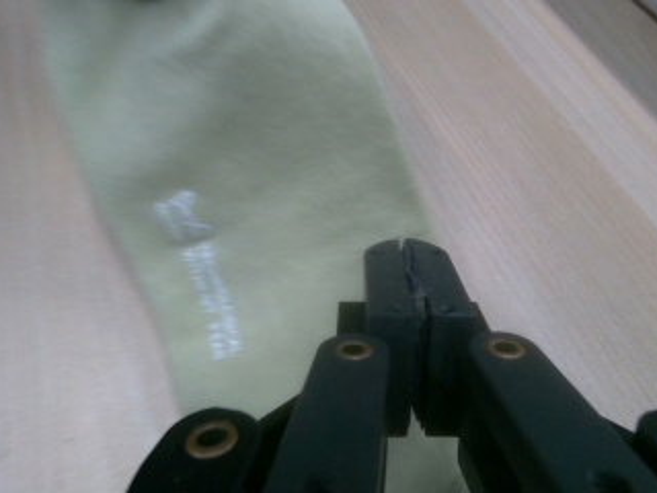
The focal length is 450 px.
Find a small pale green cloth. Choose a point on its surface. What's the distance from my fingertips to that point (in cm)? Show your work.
Where the fingertips would meet: pixel (395, 272), depth: about 11.2 cm
Small pale green cloth: pixel (224, 107), depth: about 14.3 cm
Forward = object depth - fingertip depth = 14.3 - 11.2 = 3.1 cm
Right of the fingertips: about -5.2 cm
Down from the fingertips: about -5.1 cm
Distance = sqrt(forward^2 + right^2 + down^2) = sqrt(3.1^2 + (-5.2)^2 + (-5.1)^2) = 7.9 cm
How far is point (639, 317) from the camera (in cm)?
12.0
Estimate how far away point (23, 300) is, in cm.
12.7
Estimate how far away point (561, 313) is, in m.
0.12
